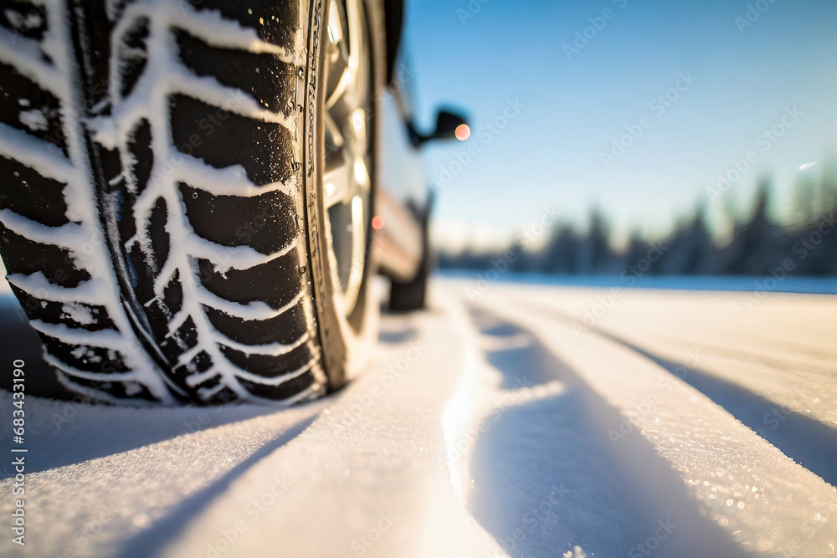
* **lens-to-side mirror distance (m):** 1.44
